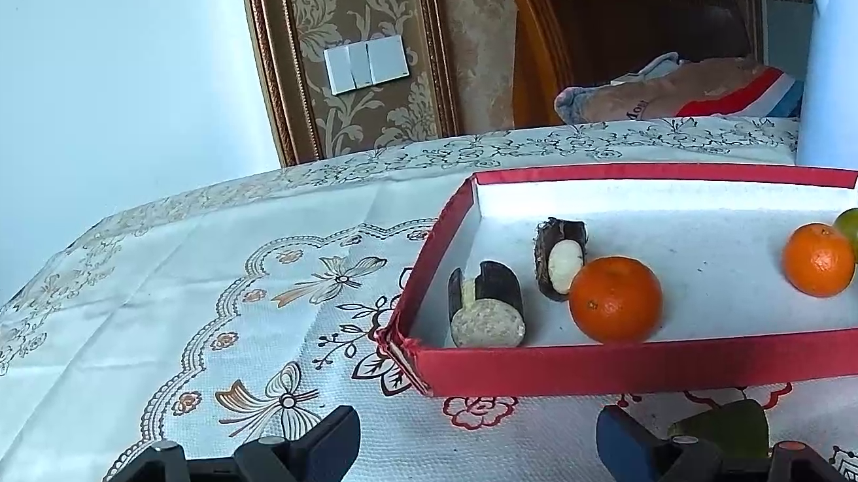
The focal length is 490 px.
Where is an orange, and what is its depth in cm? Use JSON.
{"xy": [613, 296], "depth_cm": 20.5}
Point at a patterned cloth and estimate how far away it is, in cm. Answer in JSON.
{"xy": [213, 317], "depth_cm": 28.6}
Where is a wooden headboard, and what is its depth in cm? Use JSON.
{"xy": [594, 19], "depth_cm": 117.4}
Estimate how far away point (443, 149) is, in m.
0.536
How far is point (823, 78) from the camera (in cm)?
32.0
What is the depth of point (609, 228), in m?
0.316
